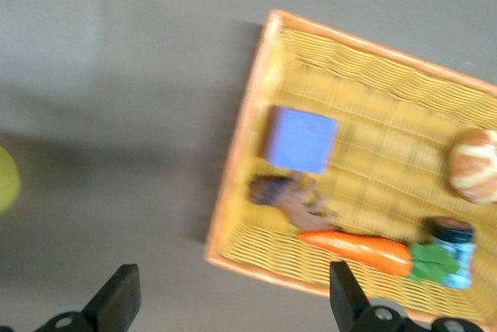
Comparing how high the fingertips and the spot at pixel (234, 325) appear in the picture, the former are higher.
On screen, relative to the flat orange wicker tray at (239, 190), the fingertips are lower.
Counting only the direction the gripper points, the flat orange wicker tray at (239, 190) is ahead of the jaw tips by 21.3 cm.
